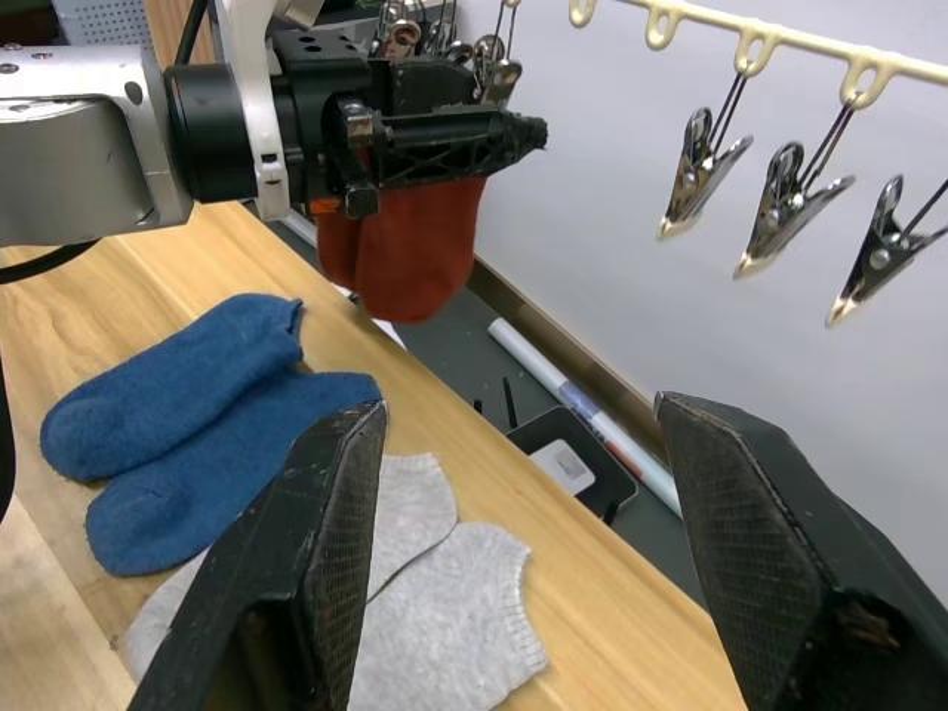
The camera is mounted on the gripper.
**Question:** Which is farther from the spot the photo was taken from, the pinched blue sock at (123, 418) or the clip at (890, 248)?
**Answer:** The pinched blue sock is farther.

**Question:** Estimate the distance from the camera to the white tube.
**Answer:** Looks like 115.8 centimetres.

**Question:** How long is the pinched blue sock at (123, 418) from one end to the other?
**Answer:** That's around 18.9 centimetres.

